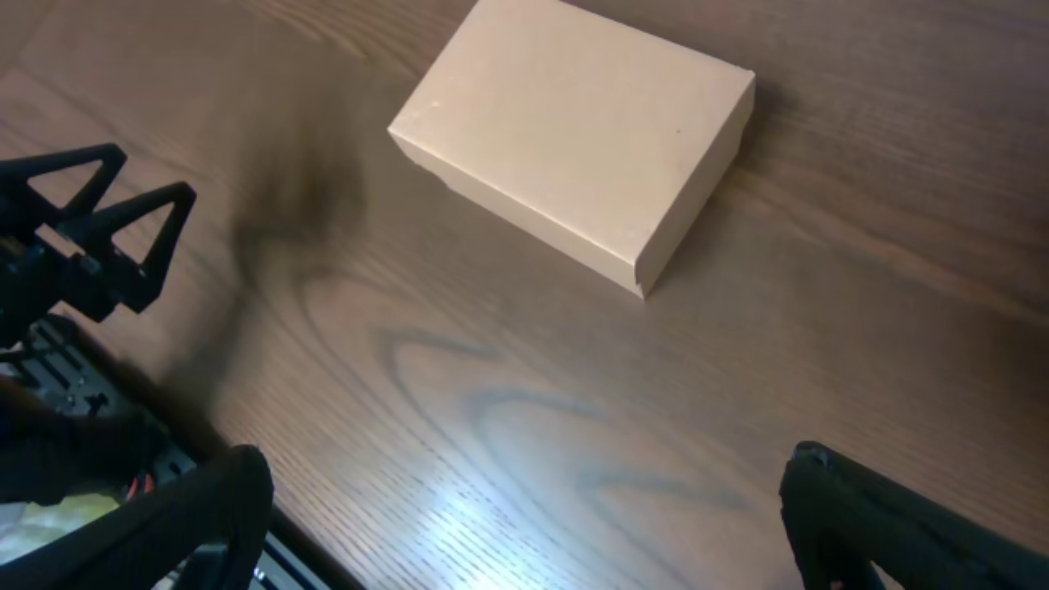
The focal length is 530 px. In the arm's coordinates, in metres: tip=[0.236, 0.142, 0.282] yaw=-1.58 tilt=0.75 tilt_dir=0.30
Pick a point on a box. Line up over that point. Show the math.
Box: pixel (566, 117)
Where the gripper would land: (636, 457)
Error right in the image ≈ -0.025 m
Error up in the image ≈ 0.203 m
Image right, in the arm's axes = (cos(yaw), sin(yaw)) = (cos(-1.58), sin(-1.58)) = (-0.009, -1.000)
Image up, in the arm's axes = (-sin(yaw), cos(yaw)) = (1.000, -0.009)
Move = error right × image right + error up × image up = -0.025 × (-0.009, -1.000) + 0.203 × (1.000, -0.009) = (0.203, 0.023) m
Goal = tip + move = (0.236, 0.142) + (0.203, 0.023) = (0.439, 0.165) m
Length of the move = √(0.203² + 0.023²) = 0.204 m
Lined up before the move (within 0.02 m)? 0.204 ≥ 0.02, so no
